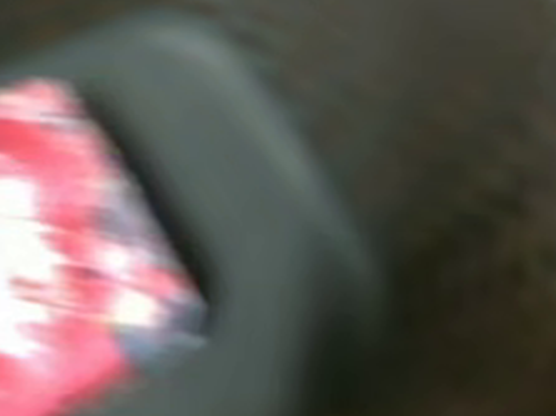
Is pixel column 145, row 178 less than 90 centimetres away from where the picture was taken? True or false?

True.

camera distance: pixel column 400, row 75 less than pixel column 250, row 387? True or false?

True.

Straight-line distance, pixel column 400, row 75 to pixel column 250, row 387 (centimeters)?

Approx. 16.7 centimetres.

